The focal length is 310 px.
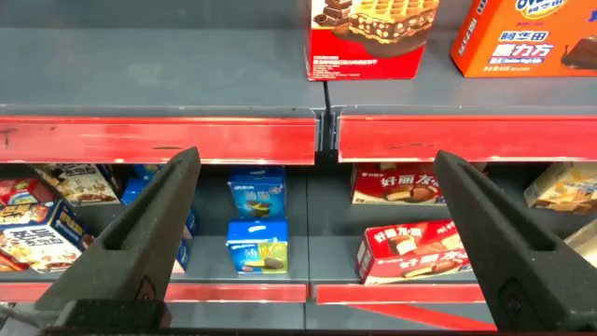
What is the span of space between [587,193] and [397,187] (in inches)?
15.06

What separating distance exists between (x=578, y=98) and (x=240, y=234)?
46.3cm

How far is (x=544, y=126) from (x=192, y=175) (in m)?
0.289

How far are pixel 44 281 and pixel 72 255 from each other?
0.105m

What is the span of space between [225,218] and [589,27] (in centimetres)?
63.2

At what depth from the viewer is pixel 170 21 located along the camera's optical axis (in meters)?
0.361

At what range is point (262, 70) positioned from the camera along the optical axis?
0.298 meters

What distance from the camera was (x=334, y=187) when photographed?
28.44 inches

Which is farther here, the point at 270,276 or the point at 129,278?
the point at 270,276

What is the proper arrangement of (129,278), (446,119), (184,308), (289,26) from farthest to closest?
(184,308), (289,26), (446,119), (129,278)

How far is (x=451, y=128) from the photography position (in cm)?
25.7

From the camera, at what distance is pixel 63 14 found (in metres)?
0.363

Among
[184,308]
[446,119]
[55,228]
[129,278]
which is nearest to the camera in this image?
[129,278]

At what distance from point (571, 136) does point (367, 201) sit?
452mm

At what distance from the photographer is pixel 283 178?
581 millimetres

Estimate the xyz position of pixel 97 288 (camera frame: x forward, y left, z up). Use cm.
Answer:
(6.5, 4.3, -2.6)

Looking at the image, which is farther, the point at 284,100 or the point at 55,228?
the point at 55,228

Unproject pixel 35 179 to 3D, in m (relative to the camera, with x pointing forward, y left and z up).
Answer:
(0.629, 0.550, -0.027)

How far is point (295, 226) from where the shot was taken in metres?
0.666

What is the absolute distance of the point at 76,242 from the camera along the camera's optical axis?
0.551m

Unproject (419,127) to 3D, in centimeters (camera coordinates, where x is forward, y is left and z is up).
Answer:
(25.7, -10.4, 3.4)

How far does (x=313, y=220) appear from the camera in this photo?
67.2 centimetres
